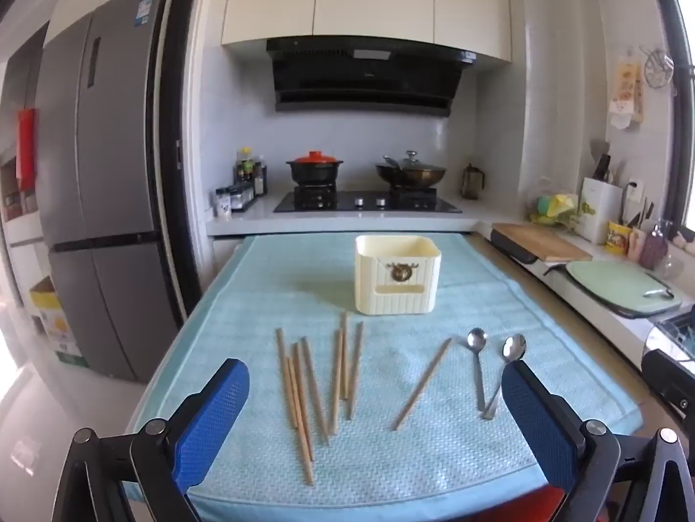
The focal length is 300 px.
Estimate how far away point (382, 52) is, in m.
1.035
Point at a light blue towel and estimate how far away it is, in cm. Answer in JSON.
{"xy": [450, 463], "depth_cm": 30.2}
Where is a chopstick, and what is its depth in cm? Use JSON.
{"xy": [431, 368], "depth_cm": 46.6}
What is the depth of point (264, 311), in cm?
59.4
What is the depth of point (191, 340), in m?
0.486
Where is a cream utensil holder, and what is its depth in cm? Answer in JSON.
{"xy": [396, 268], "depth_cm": 56.1}
